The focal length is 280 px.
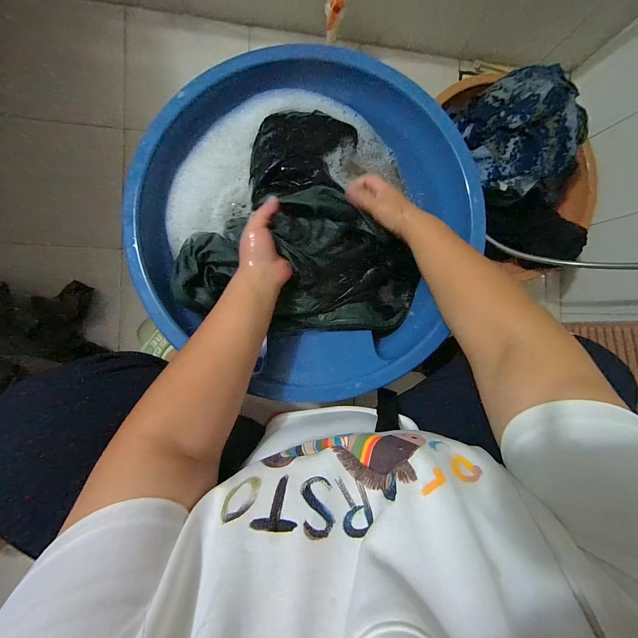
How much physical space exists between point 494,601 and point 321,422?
0.230 m

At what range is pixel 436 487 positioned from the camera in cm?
19.2

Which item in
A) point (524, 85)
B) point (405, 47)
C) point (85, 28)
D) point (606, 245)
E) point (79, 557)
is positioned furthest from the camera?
point (606, 245)

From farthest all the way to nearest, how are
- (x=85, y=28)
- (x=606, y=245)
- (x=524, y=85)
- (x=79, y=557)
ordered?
(x=606, y=245) → (x=85, y=28) → (x=524, y=85) → (x=79, y=557)

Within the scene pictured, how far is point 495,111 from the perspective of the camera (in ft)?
1.808

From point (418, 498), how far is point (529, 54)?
1.134 m

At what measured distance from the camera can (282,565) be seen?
16.9 cm

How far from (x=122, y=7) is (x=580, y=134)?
1102 millimetres

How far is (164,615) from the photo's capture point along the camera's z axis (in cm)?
14.7

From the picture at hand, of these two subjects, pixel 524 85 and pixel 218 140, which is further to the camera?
pixel 524 85

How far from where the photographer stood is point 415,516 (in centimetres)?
17.9

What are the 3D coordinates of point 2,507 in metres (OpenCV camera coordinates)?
(-0.241, 0.143, 0.211)

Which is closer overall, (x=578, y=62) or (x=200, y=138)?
(x=200, y=138)

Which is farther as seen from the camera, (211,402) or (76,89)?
(76,89)

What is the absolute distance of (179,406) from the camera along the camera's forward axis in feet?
0.827

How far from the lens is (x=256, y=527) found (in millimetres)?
185

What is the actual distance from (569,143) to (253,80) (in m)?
0.624

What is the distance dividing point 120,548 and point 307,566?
0.381ft

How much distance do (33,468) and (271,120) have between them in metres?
0.487

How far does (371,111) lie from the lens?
440mm

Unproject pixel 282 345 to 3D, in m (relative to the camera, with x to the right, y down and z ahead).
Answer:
(-0.053, 0.039, 0.401)

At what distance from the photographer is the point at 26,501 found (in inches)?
9.12

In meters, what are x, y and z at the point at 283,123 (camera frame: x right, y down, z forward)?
(-0.052, -0.288, 0.409)
